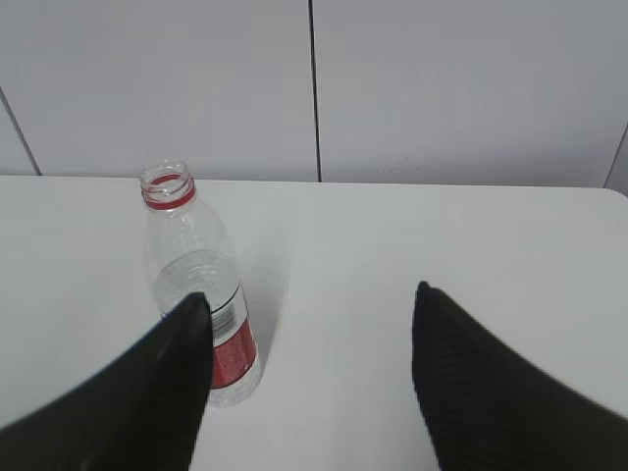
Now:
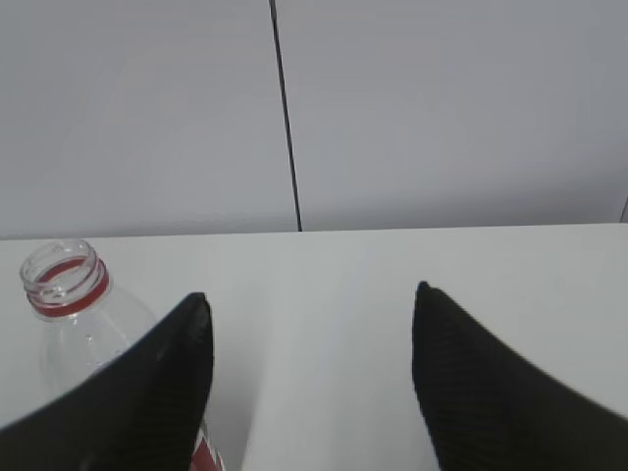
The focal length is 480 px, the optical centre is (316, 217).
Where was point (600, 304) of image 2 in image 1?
[570, 252]
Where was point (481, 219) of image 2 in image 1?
[479, 178]
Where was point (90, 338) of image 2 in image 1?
[181, 228]
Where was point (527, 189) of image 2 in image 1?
[522, 154]
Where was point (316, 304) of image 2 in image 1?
[331, 240]
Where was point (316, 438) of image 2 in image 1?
[327, 338]
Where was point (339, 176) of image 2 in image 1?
[356, 133]
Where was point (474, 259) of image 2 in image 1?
[468, 211]
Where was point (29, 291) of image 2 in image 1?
[144, 190]
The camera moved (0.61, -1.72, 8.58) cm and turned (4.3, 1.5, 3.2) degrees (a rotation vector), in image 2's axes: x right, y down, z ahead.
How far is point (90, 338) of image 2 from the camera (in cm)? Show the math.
Same point in image 1: (181, 228)
Lens distortion: small
Without the rotation = (181, 228) rotated by (-4.3, -1.5, -3.2) degrees = (168, 272)
Parallax in x = 168 - 90 = 78 px
Pixels from centre = 168 - 316 = -148 px
Depth = (focal length × move right - pixels from centre × move ahead) / parallax = (480 × 0.61 - (-148) × 8.58) / 78 = (292.8 - (-1269.84)) / 78 = 1562.64 / 78 = 20.0 cm
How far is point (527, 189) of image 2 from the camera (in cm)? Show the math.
Same point in image 1: (522, 154)
Lens distortion: small
Without the rotation = (522, 154) rotated by (-4.3, -1.5, -3.2) degrees = (503, 180)
Parallax in x = 503 - 527 = -24 px
Pixels from centre = 503 - 316 = 187 px
Depth = (focal length × move right - pixels from centre × move ahead) / parallax = (480 × 0.61 - 187 × 8.58) / (-24) = (292.8 - 1604.46) / (-24) = -1311.66 / (-24) = 54.7 cm
